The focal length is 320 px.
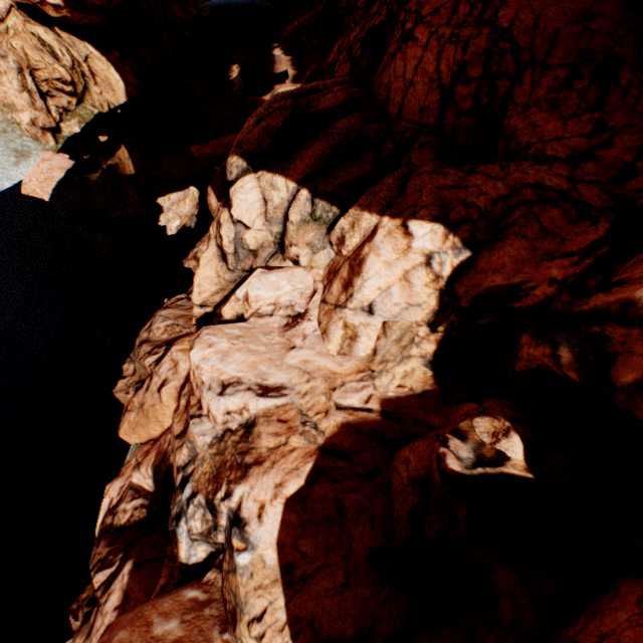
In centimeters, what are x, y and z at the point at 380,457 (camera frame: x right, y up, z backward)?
(83, -191, -452)

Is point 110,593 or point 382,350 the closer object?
point 382,350

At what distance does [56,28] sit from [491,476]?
95.3 ft

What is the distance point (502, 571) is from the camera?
9.87ft

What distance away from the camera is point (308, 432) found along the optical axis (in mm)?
4664

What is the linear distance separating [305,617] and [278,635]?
1.07ft

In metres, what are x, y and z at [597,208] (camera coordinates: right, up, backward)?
(4.05, 1.66, -4.72)

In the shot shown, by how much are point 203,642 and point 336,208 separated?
24.6 ft

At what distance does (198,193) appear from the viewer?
15.7 metres

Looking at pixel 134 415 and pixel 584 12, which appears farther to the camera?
pixel 134 415

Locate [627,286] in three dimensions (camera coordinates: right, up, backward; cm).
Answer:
(325, 37, -341)

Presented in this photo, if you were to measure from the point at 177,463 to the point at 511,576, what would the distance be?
4.77 m

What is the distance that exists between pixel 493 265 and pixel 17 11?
2716 cm

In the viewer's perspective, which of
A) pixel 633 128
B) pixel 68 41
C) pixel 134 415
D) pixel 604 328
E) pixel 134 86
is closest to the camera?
pixel 604 328

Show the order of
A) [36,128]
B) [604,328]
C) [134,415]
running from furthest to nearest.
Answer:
[36,128]
[134,415]
[604,328]

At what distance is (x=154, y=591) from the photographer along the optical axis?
555cm

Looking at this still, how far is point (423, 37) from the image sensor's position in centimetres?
666

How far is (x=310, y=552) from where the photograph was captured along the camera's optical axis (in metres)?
3.64

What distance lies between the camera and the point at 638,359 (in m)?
3.11

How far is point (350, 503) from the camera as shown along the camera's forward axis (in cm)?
394

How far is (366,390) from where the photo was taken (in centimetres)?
530

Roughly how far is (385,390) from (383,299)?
1653 millimetres

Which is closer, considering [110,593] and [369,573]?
[369,573]
